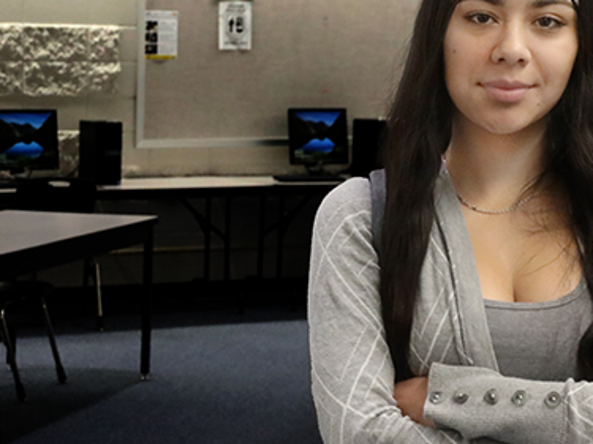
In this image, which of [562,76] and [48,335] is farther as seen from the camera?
[48,335]

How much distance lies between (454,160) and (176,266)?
6.73 m

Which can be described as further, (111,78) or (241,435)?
(111,78)

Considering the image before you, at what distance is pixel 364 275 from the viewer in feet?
4.03

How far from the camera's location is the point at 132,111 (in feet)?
25.5

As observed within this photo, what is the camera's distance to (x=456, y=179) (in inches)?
50.1

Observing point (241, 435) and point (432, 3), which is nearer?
point (432, 3)

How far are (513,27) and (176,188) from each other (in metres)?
5.98

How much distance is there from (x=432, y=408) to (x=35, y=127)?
622cm

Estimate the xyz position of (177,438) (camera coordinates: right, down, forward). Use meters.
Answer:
(-0.45, 0.83, 4.74)

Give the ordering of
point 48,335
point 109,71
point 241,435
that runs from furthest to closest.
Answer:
point 109,71, point 48,335, point 241,435

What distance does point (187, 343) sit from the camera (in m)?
6.50

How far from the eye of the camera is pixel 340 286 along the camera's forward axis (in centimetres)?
123

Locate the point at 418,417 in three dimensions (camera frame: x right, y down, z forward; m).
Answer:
(0.12, 0.19, 1.24)

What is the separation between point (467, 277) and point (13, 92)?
21.3 feet

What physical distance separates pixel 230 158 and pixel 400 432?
693 cm

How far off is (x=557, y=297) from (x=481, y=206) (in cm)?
11

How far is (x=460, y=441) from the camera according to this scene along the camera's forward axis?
1198 mm

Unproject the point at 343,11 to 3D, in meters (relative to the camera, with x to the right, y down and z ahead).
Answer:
(0.30, -1.38, 8.26)

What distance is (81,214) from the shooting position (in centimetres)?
605

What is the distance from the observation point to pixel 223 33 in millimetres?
7926

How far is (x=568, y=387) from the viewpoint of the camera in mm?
1197

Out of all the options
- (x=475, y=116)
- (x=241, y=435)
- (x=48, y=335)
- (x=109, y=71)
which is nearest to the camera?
(x=475, y=116)
